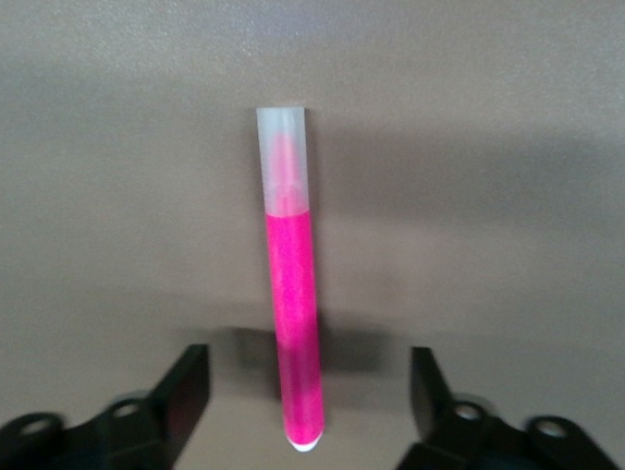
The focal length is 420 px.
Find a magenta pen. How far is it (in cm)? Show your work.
Location: (290, 306)
Endpoints: (271, 280), (314, 277)
Apparent size = √((314 - 271)² + (280 - 277)²) = 43 px
Physical size ≈ 1.5 cm
Distance = focal length · physical size / apparent size = 420 · 1.5 / 43 = 14.7 cm
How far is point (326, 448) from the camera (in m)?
0.17
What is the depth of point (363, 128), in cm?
13.8
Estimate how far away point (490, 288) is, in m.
0.15
